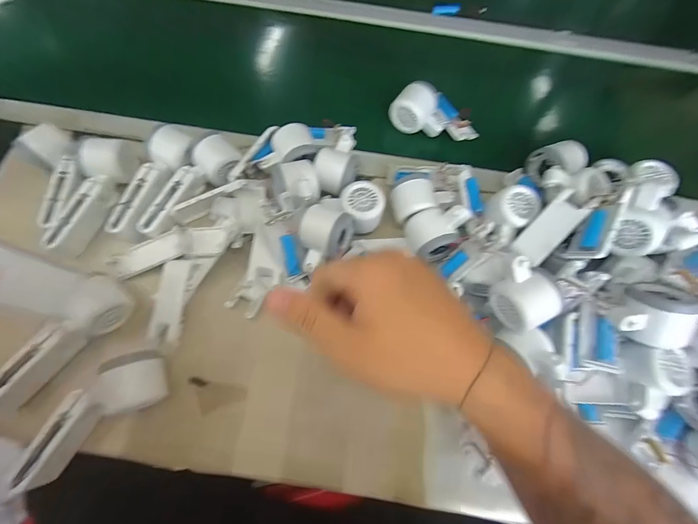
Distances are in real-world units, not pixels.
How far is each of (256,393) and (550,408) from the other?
0.999ft

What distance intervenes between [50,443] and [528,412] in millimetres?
428

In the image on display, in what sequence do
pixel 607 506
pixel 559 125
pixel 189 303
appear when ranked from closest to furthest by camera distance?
pixel 607 506, pixel 189 303, pixel 559 125

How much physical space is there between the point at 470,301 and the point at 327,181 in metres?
0.243

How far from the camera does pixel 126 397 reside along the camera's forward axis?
33.6 cm

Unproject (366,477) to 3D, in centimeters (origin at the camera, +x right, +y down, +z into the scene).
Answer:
(1.9, 23.2, 35.1)

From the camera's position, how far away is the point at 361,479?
0.351 m

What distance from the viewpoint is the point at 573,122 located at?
131.4cm

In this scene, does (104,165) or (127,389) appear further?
(104,165)

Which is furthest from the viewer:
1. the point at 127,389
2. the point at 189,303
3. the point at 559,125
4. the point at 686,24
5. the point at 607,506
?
the point at 559,125

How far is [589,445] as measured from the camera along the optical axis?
0.188 meters

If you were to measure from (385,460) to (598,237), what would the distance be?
1.104 ft

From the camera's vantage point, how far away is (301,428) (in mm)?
365

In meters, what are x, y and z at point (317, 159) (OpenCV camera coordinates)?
(-0.042, -0.136, 0.437)

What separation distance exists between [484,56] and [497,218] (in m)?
0.837

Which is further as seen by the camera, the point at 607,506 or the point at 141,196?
the point at 141,196

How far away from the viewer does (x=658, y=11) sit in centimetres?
79.4

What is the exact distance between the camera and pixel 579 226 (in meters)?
0.379

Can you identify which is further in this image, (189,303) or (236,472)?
(189,303)

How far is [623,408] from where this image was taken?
35.2cm

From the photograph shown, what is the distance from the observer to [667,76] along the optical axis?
3.283ft

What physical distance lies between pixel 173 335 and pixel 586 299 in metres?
0.475

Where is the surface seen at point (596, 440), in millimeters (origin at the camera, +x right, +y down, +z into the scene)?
(145, 104, 191)
